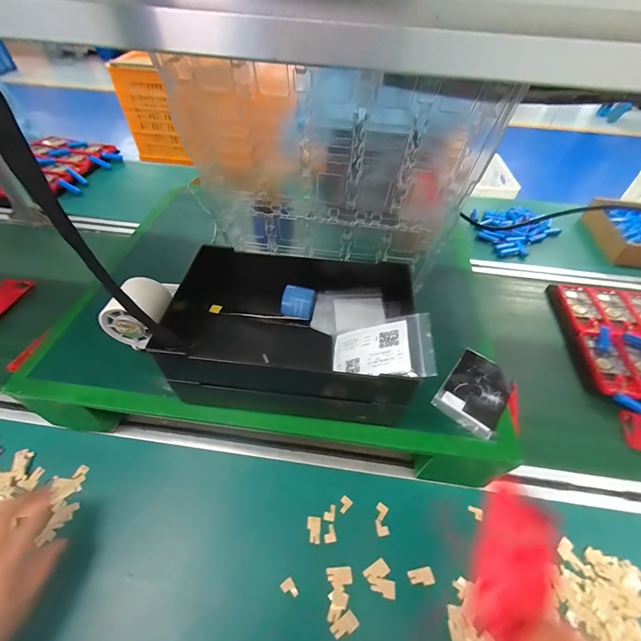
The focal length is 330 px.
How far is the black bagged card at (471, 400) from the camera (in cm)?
41.0
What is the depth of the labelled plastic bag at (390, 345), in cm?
32.8
